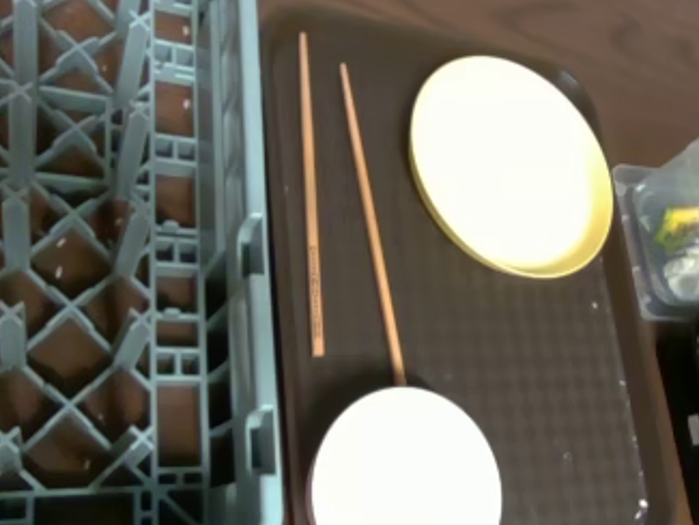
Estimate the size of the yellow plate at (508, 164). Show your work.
True size ≈ 18.5 cm
Edges: (441, 67), (576, 269)
Size in pixels = √((576 − 441)² + (269 − 67)²) = 243 px
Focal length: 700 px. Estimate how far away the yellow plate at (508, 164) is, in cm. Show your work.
Distance = focal length × true size / size in pixels = 700 × 18.5 / 243 = 53.3 cm
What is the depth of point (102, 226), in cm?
39.9
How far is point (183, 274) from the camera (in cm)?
40.8
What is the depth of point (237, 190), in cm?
36.0
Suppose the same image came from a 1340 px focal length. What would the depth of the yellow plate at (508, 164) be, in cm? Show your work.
Distance = focal length × true size / size in pixels = 1340 × 18.5 / 243 = 102.0 cm
